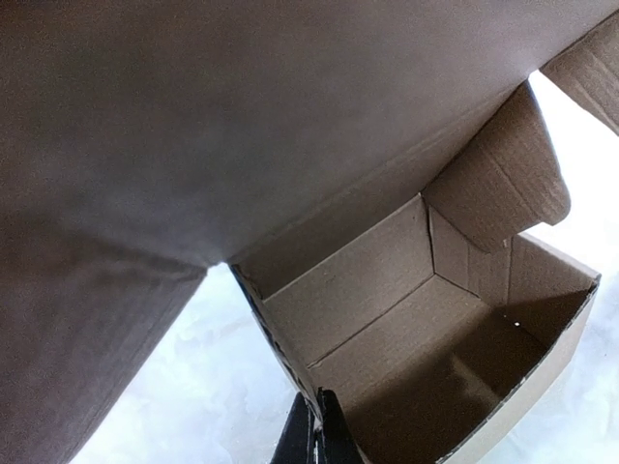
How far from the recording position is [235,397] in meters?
0.182

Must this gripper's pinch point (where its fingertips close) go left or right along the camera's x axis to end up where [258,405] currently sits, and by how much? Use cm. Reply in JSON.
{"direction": "left", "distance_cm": 3.1}

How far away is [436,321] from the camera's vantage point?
0.608ft

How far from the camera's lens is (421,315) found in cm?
18.9

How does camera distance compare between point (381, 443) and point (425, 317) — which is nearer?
point (381, 443)

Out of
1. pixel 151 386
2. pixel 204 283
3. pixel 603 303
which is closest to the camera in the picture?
pixel 603 303

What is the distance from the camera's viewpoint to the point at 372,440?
0.519 feet

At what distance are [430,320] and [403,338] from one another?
0.019 meters

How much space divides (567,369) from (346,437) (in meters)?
0.154

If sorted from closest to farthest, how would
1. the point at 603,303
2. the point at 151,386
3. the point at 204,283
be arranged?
the point at 603,303 < the point at 151,386 < the point at 204,283

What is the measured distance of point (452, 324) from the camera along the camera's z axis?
18.1 cm

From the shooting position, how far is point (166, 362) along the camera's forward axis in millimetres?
208

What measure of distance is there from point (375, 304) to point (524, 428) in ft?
0.363

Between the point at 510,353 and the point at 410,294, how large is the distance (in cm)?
6.9

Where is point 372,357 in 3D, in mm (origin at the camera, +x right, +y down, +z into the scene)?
(36, 71, 185)

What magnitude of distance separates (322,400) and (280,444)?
0.067ft

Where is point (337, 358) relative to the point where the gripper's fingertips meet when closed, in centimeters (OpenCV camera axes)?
(1.4, 2.2, 9.4)

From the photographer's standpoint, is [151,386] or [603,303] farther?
[151,386]

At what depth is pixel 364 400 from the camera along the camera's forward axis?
17.3cm

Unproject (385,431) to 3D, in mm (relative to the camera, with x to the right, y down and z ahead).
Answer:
(40, 106, 158)

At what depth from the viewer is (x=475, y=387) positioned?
154 mm

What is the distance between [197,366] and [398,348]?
126 millimetres

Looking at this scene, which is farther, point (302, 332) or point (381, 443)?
point (302, 332)

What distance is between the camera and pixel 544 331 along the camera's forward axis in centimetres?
14.2

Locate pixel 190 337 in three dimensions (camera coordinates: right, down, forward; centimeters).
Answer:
(-8.3, 7.2, 21.8)

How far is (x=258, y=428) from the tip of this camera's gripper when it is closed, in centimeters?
9.7
